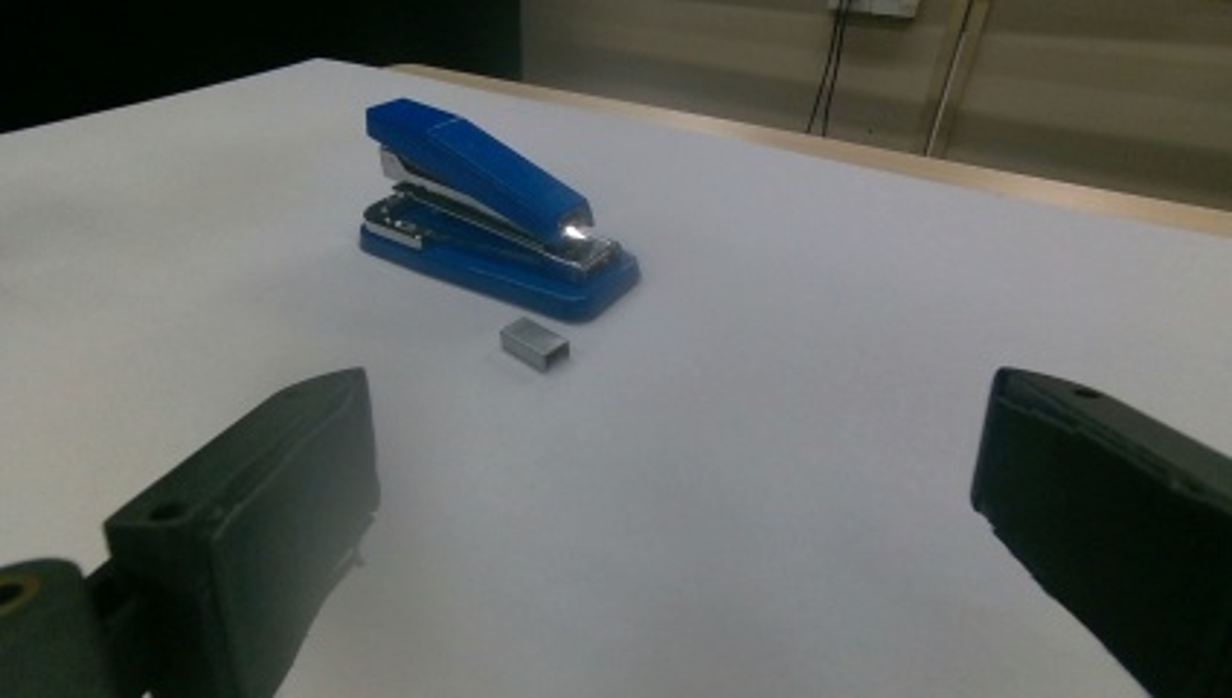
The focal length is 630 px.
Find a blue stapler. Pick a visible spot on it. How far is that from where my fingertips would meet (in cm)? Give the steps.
Where the fingertips would meet: at (665, 384), depth: about 11.2 cm
Blue stapler: at (480, 222), depth: about 27.0 cm
Ahead = object depth - fingertip depth = 27.0 - 11.2 = 15.8 cm
Right of the fingertips: about -6.6 cm
Down from the fingertips: about -6.0 cm
Total distance = sqrt(ahead^2 + right^2 + down^2) = sqrt(15.8^2 + (-6.6)^2 + (-6.0)^2) = 18.1 cm
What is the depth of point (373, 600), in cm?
15.6
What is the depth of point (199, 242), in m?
0.305
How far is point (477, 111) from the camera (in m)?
0.466
